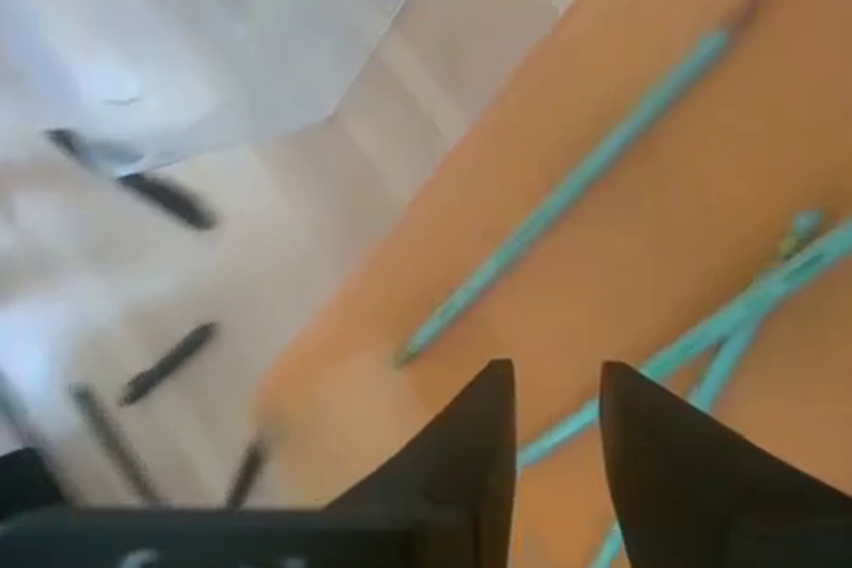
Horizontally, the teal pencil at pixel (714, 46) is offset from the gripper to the right.
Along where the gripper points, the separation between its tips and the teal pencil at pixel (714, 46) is 7 cm.
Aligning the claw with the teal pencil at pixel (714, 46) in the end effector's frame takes 5 cm right and 6 cm up.
